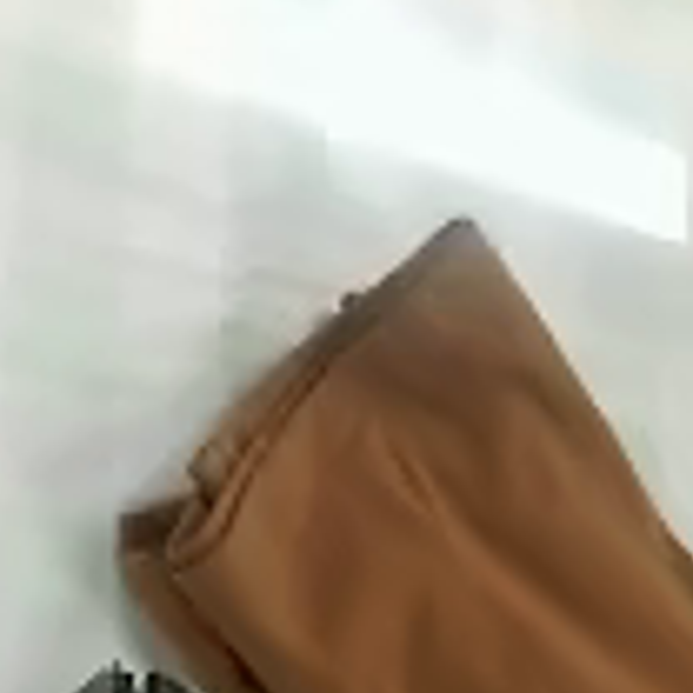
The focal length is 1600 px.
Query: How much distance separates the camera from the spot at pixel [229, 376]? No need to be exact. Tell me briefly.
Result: 53 centimetres from the camera.
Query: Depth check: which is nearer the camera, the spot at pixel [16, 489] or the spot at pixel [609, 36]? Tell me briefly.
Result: Going with the spot at pixel [16, 489].
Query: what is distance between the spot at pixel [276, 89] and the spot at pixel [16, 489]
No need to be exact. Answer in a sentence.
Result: My estimate is 18 centimetres.
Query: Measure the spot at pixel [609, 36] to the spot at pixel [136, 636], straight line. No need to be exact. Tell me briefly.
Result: About 34 centimetres apart.
